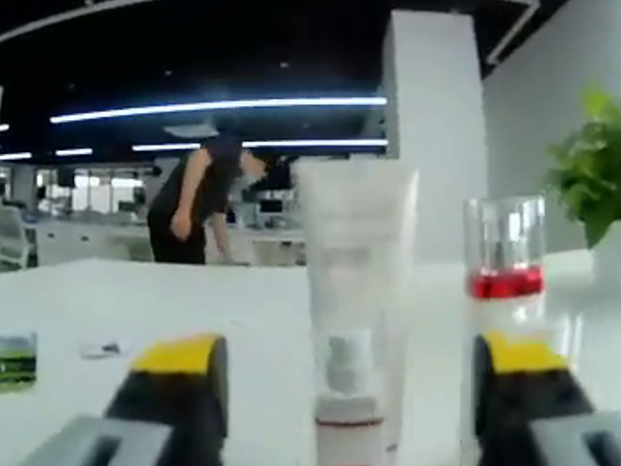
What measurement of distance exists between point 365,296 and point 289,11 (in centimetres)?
326.8

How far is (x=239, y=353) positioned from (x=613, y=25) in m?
2.709

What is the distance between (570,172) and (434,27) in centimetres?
274.8

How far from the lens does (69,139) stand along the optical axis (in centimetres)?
475.2

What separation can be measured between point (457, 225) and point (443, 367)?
8.451 ft

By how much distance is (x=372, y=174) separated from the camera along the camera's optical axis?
0.179m

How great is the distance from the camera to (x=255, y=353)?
1.426 feet

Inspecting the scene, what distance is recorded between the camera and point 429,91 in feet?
8.841

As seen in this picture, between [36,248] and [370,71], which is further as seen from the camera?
[370,71]

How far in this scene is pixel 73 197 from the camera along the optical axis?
4477 millimetres

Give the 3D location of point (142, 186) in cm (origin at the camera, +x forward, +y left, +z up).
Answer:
(471.7, 232.1, 56.2)

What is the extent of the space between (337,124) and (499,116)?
88.40 inches

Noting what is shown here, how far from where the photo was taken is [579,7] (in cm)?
177.5

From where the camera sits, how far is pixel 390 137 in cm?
297.9

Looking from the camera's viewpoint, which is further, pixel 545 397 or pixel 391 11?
pixel 391 11

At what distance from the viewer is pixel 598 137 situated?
46.3 centimetres

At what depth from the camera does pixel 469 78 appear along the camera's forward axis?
2.671 metres

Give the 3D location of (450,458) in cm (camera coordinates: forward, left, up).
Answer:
(20.3, -8.7, -15.5)

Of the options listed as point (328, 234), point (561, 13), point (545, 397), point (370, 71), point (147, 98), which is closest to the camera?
point (545, 397)

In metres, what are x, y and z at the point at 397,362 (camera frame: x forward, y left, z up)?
(0.180, -0.043, -0.068)

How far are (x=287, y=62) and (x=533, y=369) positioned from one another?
4.088 m

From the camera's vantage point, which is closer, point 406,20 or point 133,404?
point 133,404

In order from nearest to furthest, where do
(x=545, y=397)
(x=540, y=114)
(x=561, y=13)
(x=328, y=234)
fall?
1. (x=545, y=397)
2. (x=328, y=234)
3. (x=561, y=13)
4. (x=540, y=114)
